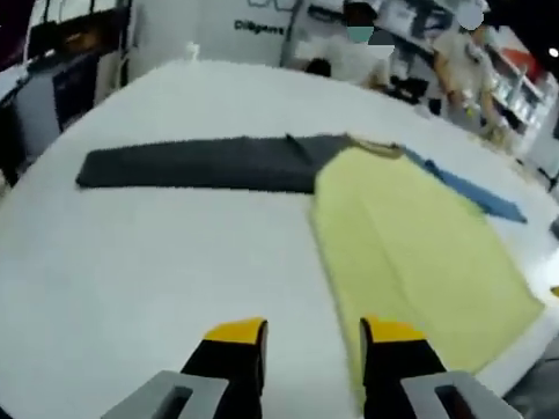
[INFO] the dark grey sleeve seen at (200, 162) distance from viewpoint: 31.3 cm
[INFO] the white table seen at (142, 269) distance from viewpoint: 18.3 cm
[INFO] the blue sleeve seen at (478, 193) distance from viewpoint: 44.9 cm
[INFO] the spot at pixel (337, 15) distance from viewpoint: 201.7 cm
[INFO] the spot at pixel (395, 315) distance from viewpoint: 19.2 cm
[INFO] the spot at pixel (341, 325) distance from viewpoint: 18.0 cm
